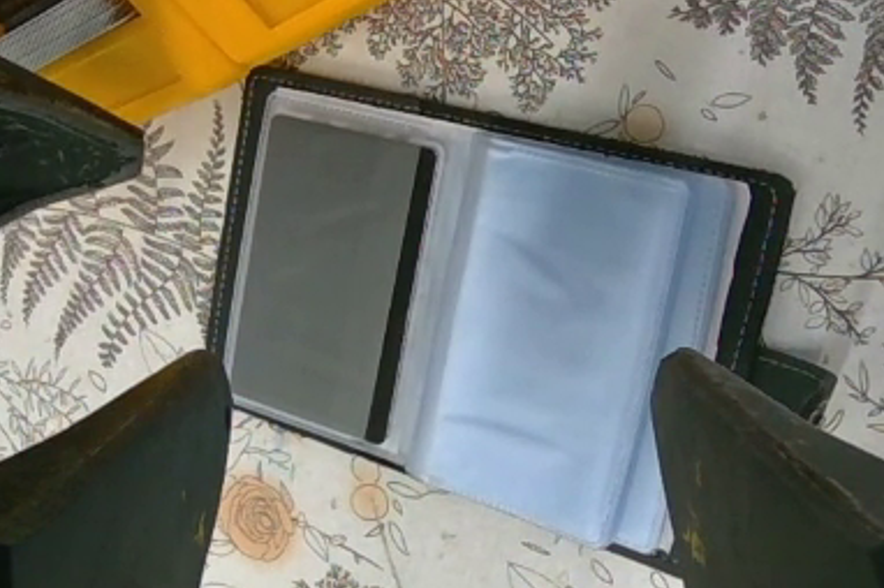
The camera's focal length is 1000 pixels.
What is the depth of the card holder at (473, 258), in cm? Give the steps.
Actual size ≈ 10.0 cm
Edge pixels: (453, 490), (531, 126)
Size in pixels = sqrt((531 - 453)^2 + (490 - 126)^2) = 372 px
Depth = focal length * actual size / size in pixels = 1000 * 10.0 / 372 = 26.9 cm
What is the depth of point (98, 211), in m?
0.334
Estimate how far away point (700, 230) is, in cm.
23.8
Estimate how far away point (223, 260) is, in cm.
30.5
